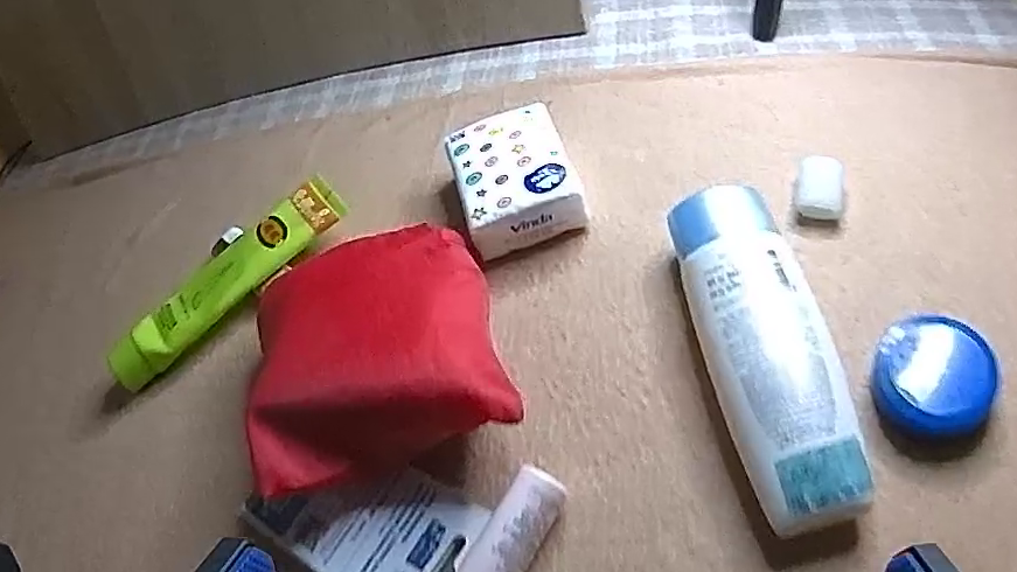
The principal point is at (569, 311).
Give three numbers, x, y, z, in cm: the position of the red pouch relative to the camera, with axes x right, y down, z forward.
(-7.7, 0.5, 26.2)

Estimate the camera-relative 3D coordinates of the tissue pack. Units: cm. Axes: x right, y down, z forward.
(-2.7, -7.2, 32.4)

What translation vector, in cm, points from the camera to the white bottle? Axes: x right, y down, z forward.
(6.9, 0.7, 24.7)

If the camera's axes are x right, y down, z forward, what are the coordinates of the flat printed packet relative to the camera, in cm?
(-7.8, 8.1, 25.9)

